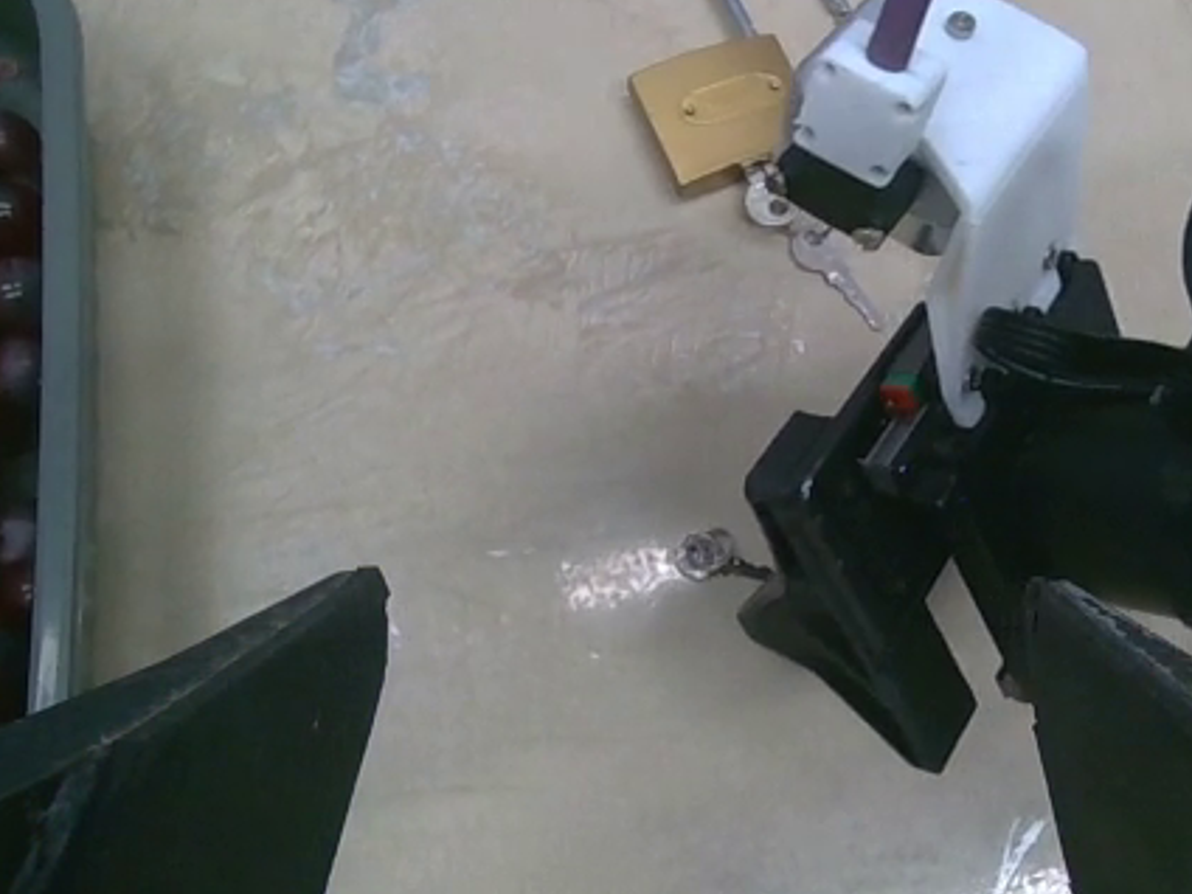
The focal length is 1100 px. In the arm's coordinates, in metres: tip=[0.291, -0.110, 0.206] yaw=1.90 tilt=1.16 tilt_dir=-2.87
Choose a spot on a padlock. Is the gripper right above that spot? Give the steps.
Padlock: pixel (718, 99)
Where the gripper would land: (633, 695)
Offset right in the image ≈ 0.021 m
Offset up in the image ≈ 0.198 m
Image right, in the arm's axes = (cos(yaw), sin(yaw)) = (cos(1.90), sin(1.90)) = (-0.323, 0.946)
Image up, in the arm's axes = (-sin(yaw), cos(yaw)) = (-0.946, -0.323)
Move = offset right · image right + offset up · image up = 0.021 · (-0.323, 0.946) + 0.198 · (-0.946, -0.323) = (-0.194, -0.044) m
New position = tip + move = (0.291, -0.110) + (-0.194, -0.044) = (0.097, -0.154) m
Distance to move = √((-0.194)² + (-0.044)²) = 0.199 m
Lined up (within 0.02 m)? 0.199 ≥ 0.02, so no
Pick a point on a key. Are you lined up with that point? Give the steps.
Key: pixel (805, 245)
Where the gripper would land: (633, 695)
Offset right in the image ≈ 0.054 m
Offset up in the image ≈ 0.153 m
Image right, in the arm's axes = (cos(yaw), sin(yaw)) = (cos(1.90), sin(1.90)) = (-0.323, 0.946)
Image up, in the arm's axes = (-sin(yaw), cos(yaw)) = (-0.946, -0.323)
Move = offset right · image right + offset up · image up = 0.054 · (-0.323, 0.946) + 0.153 · (-0.946, -0.323) = (-0.162, 0.002) m
New position = tip + move = (0.291, -0.110) + (-0.162, 0.002) = (0.129, -0.108) m
Distance to move = √((-0.162)² + 0.002²) = 0.162 m
Lined up (within 0.02 m)? 0.162 ≥ 0.02, so no
